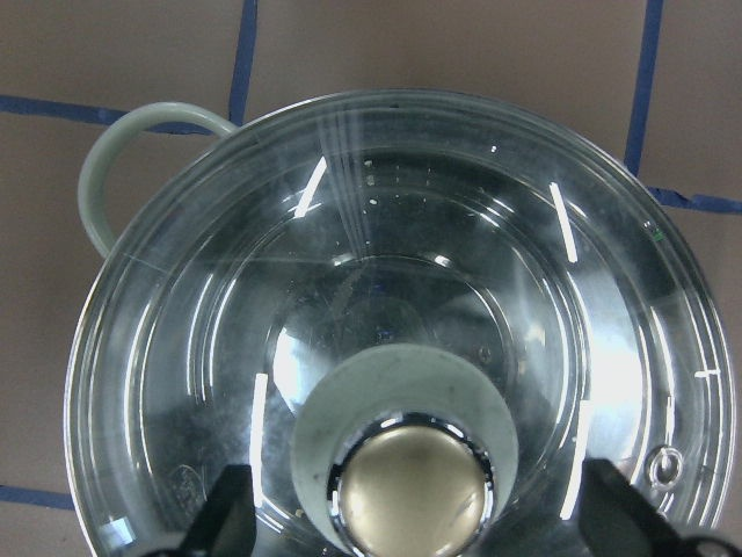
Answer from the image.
lateral/vertical alignment correction for the pot handle seen at (91, 200)
I need it in cm. Digits only. Positive means right and down.
[-12.0, -8.2]

Depth reading at the pot handle seen at (91, 200), in cm? Digits only.
20.6

